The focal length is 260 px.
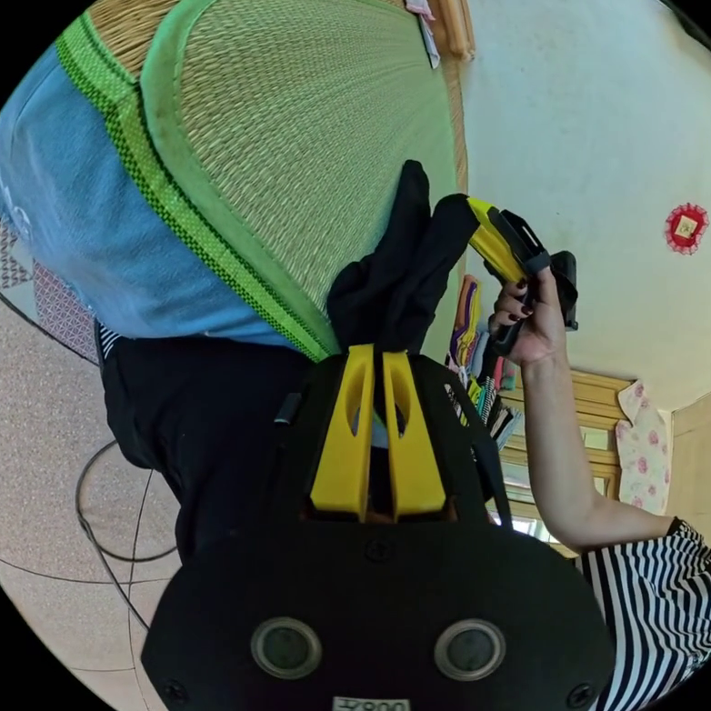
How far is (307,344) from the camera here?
0.237 m

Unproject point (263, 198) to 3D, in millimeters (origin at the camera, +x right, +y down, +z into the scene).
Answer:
(-68, -112, 159)

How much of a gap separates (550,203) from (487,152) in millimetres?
497

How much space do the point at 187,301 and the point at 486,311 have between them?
97.52 inches

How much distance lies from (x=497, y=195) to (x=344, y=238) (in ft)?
5.117

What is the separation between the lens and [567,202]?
1015 mm

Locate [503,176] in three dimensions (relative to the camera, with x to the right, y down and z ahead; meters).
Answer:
(0.835, -1.046, 1.111)

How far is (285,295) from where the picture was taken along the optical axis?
20.0 cm

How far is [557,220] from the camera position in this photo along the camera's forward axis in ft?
3.797

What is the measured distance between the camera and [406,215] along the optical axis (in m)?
0.357

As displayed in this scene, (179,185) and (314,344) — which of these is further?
(314,344)

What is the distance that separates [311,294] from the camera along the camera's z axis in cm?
23.0

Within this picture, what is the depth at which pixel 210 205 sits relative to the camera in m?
0.126

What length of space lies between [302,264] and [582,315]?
2546 mm

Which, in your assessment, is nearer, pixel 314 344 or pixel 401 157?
pixel 314 344

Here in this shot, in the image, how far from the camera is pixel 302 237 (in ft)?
0.673

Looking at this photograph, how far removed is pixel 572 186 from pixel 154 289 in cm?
181.2

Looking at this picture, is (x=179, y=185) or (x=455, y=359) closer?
(x=179, y=185)

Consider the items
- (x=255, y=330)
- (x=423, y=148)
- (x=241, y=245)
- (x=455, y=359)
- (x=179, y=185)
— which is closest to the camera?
(x=179, y=185)

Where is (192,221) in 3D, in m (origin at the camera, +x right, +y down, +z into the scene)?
(-0.097, -0.077, 0.122)

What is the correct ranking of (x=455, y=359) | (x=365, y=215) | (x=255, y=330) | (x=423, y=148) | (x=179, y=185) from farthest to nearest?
(x=455, y=359), (x=423, y=148), (x=365, y=215), (x=255, y=330), (x=179, y=185)

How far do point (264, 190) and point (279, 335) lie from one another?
0.124 meters

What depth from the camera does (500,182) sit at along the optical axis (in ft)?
3.777
